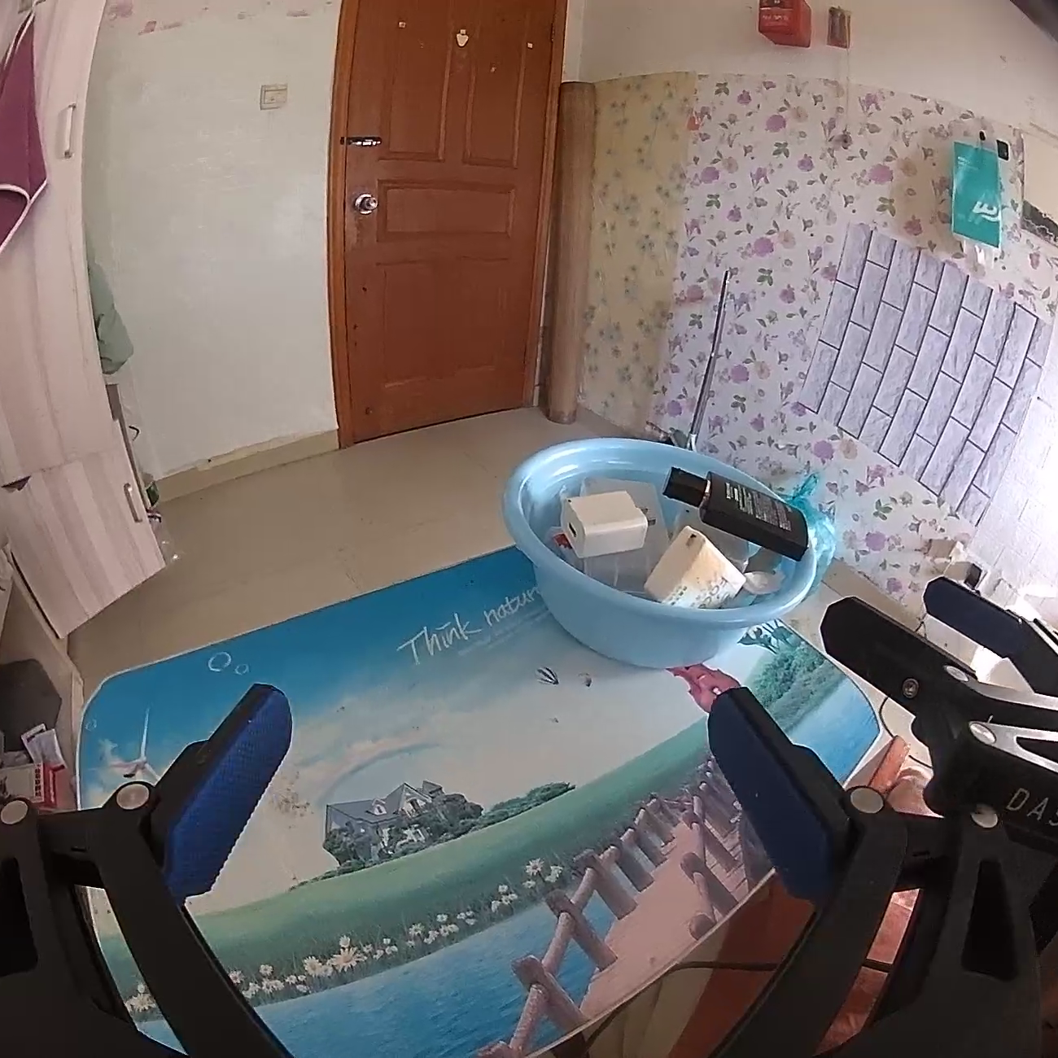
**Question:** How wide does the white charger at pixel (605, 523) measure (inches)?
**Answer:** ~2.1 in

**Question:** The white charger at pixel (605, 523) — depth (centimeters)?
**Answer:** ~30.3 cm

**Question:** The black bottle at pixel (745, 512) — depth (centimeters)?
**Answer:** ~33.3 cm

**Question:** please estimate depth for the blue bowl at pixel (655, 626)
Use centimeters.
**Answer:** ~29.7 cm

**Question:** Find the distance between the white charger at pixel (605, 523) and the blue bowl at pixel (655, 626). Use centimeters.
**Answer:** ~7.1 cm

